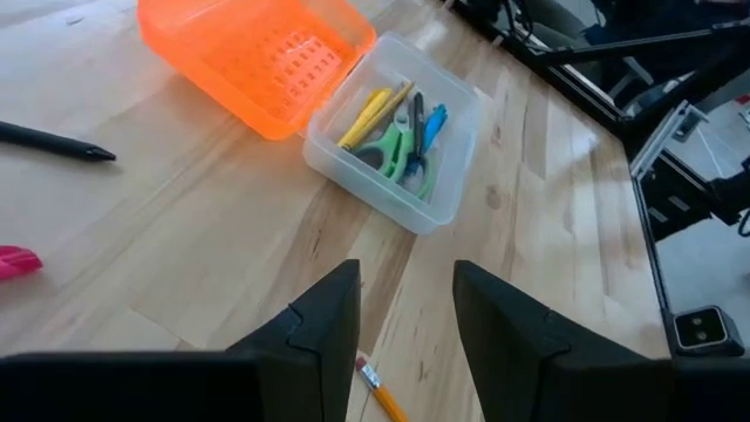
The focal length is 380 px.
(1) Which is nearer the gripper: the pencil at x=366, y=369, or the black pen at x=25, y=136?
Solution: The pencil
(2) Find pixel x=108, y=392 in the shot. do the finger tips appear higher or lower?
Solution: Higher
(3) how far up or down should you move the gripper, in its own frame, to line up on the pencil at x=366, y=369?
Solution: Down: 11.2 cm
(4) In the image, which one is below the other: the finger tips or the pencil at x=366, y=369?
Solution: The pencil at x=366, y=369
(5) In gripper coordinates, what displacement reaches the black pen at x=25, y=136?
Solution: Left: 20.4 cm / up: 2.5 cm / forward: 11.1 cm
